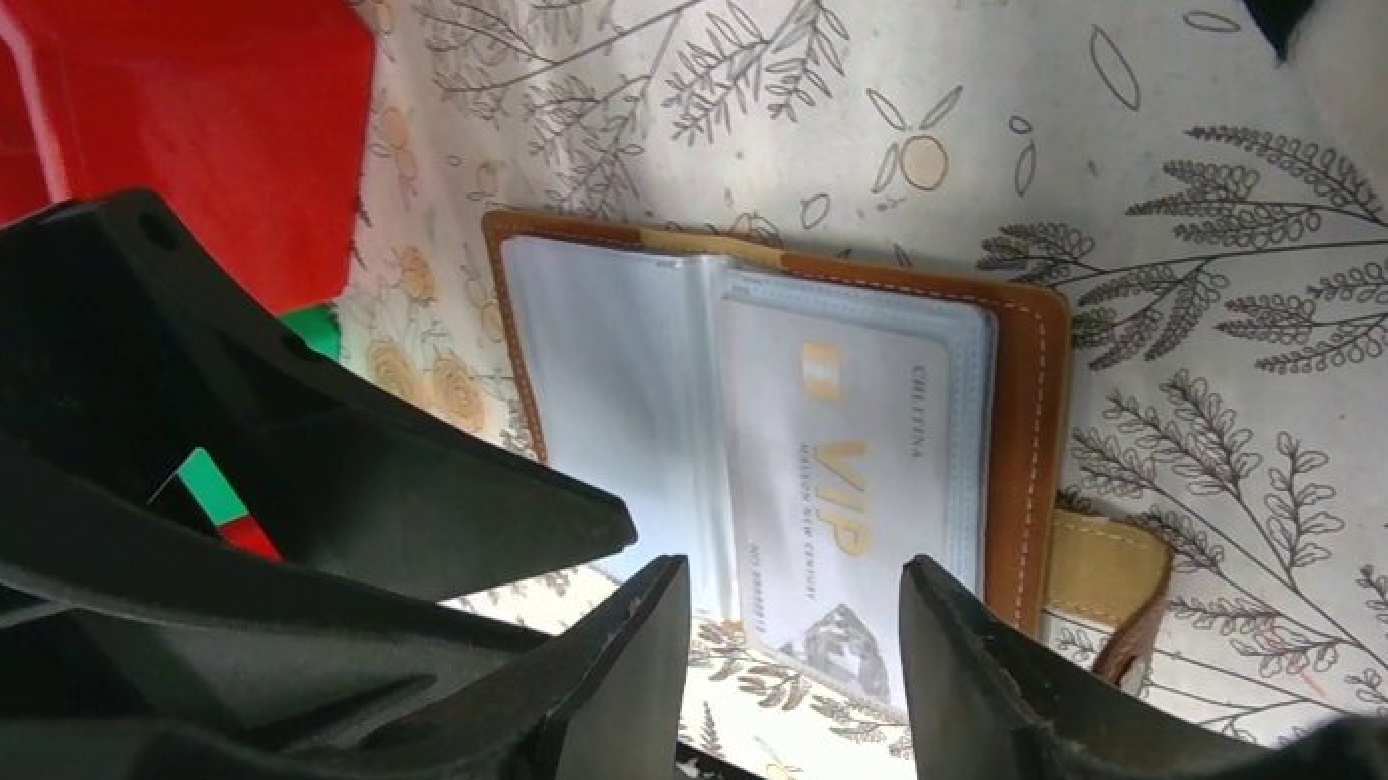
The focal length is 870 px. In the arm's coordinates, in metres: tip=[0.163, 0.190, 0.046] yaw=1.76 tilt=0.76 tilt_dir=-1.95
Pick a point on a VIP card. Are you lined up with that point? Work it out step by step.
VIP card: at (851, 478)
Going straight down, the gripper lands at: (886, 505)
Gap right in the image ≈ -0.009 m
Gap up in the image ≈ 0.003 m
Image right, in the arm's axes = (cos(yaw), sin(yaw)) = (cos(1.76), sin(1.76)) = (-0.188, 0.982)
Image up, in the arm's axes = (-sin(yaw), cos(yaw)) = (-0.982, -0.188)
Move = gap right · image right + gap up · image up = -0.009 · (-0.188, 0.982) + 0.003 · (-0.982, -0.188) = (-0.001, -0.009) m
Goal = tip + move = (0.163, 0.190) + (-0.001, -0.009) = (0.162, 0.181) m
Length of the move = √((-0.001)² + (-0.009)²) = 0.009 m
Lined up (within 0.02 m)? 0.009 < 0.02, so yes
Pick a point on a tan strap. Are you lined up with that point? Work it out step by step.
Tan strap: at (1112, 570)
Going straight down, the gripper lands at: (886, 505)
Gap right in the image ≈ 0.041 m
Gap up in the image ≈ -0.005 m
Image right, in the arm's axes = (cos(yaw), sin(yaw)) = (cos(1.76), sin(1.76)) = (-0.188, 0.982)
Image up, in the arm's axes = (-sin(yaw), cos(yaw)) = (-0.982, -0.188)
Move = gap right · image right + gap up · image up = 0.041 · (-0.188, 0.982) + (-0.005) · (-0.982, -0.188) = (-0.003, 0.041) m
Goal = tip + move = (0.163, 0.190) + (-0.003, 0.041) = (0.160, 0.231) m
Length of the move = √((-0.003)² + 0.041²) = 0.041 m
Lined up (within 0.02 m)? 0.041 ≥ 0.02, so no
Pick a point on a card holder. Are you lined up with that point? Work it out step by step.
Card holder: at (600, 375)
Going straight down, the gripper lands at: (886, 505)
Gap right in the image ≈ -0.081 m
Gap up in the image ≈ 0.007 m
Image right, in the arm's axes = (cos(yaw), sin(yaw)) = (cos(1.76), sin(1.76)) = (-0.188, 0.982)
Image up, in the arm's axes = (-sin(yaw), cos(yaw)) = (-0.982, -0.188)
Move = gap right · image right + gap up · image up = -0.081 · (-0.188, 0.982) + 0.007 · (-0.982, -0.188) = (0.008, -0.081) m
Goal = tip + move = (0.163, 0.190) + (0.008, -0.081) = (0.171, 0.109) m
Length of the move = √(0.008² + (-0.081)²) = 0.081 m
Lined up (within 0.02 m)? 0.081 ≥ 0.02, so no
